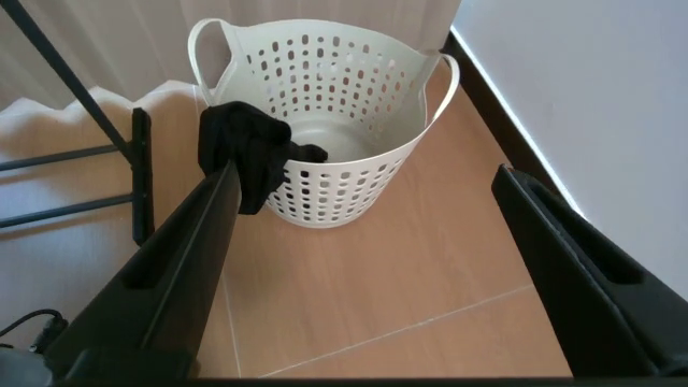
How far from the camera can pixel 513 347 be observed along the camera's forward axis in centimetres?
75.9

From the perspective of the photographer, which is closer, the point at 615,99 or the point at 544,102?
the point at 615,99

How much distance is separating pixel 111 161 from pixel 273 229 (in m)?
0.477

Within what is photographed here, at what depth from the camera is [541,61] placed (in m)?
0.836

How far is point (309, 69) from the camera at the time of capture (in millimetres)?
839

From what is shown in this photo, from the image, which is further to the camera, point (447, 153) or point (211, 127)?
point (447, 153)

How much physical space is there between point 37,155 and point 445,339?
1124mm

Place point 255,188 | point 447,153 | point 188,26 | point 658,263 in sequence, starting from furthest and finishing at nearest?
point 447,153 > point 188,26 > point 658,263 > point 255,188

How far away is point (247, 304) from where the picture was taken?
2.501 feet

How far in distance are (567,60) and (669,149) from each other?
0.279 meters

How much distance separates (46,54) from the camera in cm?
56.7

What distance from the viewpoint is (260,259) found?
814 mm

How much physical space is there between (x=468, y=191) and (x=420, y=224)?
6.95 inches

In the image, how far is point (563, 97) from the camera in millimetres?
802

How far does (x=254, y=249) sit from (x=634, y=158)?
2.716 ft

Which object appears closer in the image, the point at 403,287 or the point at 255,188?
the point at 255,188

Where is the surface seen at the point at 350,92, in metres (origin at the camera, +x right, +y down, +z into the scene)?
(0.023, -0.256, 0.885)

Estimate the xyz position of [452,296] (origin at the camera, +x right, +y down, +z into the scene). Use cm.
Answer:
(25.6, 23.8, 80.7)

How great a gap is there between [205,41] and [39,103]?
0.522 m

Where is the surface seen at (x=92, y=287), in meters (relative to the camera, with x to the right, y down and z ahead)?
(-0.543, 0.205, 0.752)

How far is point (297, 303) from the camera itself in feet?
2.532

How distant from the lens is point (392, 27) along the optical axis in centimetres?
106.6

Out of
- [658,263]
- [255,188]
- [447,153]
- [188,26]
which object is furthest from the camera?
[447,153]
